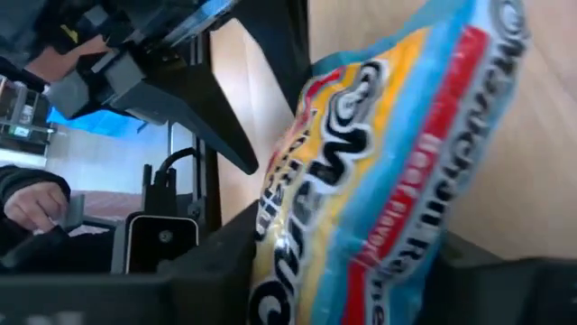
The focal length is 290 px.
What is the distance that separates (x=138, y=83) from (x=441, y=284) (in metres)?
0.143

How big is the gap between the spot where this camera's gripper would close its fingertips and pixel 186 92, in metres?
0.090

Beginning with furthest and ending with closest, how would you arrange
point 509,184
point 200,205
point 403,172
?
point 200,205, point 509,184, point 403,172

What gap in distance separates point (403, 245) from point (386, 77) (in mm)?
36

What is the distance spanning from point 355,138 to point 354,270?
0.094 ft

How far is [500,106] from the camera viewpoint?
56 millimetres

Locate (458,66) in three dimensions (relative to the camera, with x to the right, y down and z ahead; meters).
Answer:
(0.032, -0.018, 0.053)

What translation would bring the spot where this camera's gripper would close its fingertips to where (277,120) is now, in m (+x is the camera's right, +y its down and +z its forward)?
(-0.017, -0.045, 0.074)

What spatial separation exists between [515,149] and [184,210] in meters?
0.193

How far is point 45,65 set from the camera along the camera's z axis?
0.472 feet

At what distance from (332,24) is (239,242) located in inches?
5.70

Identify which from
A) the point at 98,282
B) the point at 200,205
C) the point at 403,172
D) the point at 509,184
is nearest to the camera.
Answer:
the point at 98,282

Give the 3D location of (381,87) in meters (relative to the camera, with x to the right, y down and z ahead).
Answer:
(0.021, -0.016, 0.063)

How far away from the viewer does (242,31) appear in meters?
0.239

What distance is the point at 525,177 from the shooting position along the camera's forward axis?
0.302 feet

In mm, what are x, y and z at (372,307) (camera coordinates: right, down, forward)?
(19, 32, 64)

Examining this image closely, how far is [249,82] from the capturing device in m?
0.216

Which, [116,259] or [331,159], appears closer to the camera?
[331,159]

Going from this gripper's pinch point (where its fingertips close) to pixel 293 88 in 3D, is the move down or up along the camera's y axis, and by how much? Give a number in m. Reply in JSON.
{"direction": "up", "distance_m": 0.053}

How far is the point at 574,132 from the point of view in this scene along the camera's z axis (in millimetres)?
86

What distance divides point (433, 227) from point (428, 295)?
19 mm

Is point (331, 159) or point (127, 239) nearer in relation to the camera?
point (331, 159)

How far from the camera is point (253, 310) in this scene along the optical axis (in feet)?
0.232

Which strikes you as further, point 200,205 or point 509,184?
point 200,205

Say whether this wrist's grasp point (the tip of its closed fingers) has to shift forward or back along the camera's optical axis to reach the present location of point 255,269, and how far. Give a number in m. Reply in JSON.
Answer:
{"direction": "back", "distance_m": 0.036}

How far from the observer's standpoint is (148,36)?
0.446ft

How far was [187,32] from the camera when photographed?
144 mm
